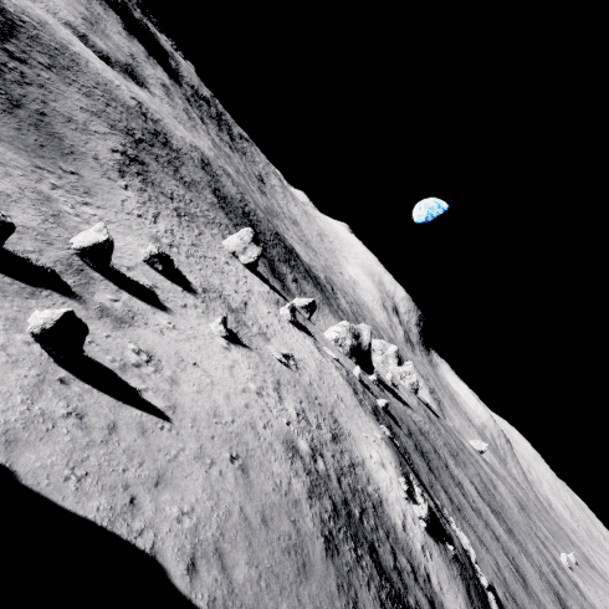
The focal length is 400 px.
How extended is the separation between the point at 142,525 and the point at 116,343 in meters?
8.33

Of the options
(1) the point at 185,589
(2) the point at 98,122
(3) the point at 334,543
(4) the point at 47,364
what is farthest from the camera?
(2) the point at 98,122

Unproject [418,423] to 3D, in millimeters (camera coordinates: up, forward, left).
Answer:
(-22757, 80941, -22067)

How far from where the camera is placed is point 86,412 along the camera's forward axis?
11104 millimetres

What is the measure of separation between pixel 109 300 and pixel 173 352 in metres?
4.15

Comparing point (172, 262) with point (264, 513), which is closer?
point (264, 513)

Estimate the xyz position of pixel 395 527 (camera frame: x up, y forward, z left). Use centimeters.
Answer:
(-1344, 2580, -551)

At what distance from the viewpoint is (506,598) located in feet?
149

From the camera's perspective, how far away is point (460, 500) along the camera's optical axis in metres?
62.1

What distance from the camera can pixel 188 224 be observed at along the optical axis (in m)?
51.3

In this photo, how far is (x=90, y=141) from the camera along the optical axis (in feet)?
139

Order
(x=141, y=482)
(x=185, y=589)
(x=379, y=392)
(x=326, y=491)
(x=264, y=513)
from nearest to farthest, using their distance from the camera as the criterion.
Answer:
(x=185, y=589) → (x=141, y=482) → (x=264, y=513) → (x=326, y=491) → (x=379, y=392)

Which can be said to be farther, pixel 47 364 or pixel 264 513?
pixel 264 513

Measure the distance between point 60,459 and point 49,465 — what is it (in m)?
0.35

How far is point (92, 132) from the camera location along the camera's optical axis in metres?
44.6

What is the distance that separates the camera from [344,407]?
37.0m

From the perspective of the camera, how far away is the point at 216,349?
2556 cm

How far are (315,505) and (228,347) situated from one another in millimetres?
12673

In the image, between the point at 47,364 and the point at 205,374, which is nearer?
the point at 47,364

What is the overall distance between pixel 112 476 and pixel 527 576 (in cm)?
7670

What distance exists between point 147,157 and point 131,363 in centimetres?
5062

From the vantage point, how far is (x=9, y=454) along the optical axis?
330 inches

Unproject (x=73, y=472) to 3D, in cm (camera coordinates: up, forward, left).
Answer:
(-376, 924, 523)
